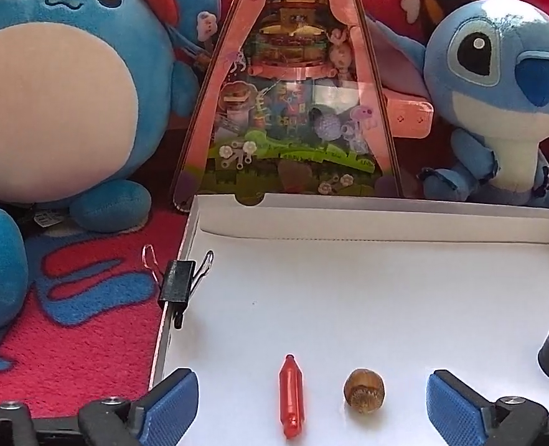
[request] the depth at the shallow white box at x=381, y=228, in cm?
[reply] 32.5 cm
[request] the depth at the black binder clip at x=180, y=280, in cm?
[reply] 23.5 cm
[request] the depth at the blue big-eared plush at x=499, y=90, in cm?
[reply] 30.9 cm
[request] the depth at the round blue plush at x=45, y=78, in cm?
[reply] 25.5 cm
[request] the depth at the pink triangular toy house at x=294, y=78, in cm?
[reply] 32.6 cm
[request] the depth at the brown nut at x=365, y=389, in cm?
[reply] 20.3 cm
